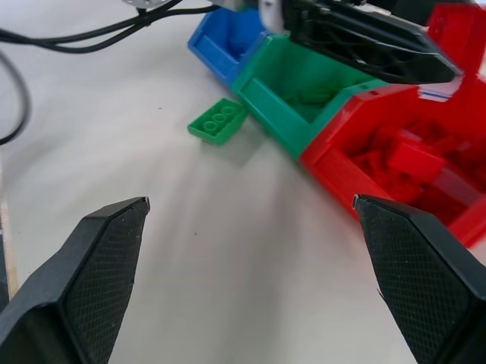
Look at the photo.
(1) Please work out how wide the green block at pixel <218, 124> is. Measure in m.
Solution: 0.035 metres
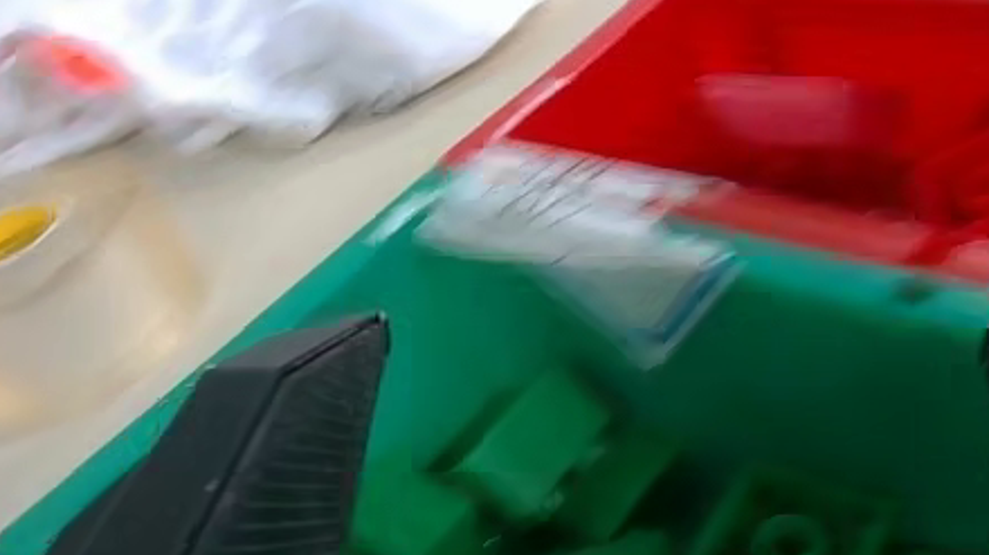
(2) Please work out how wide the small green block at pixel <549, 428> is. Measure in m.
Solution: 0.020 metres
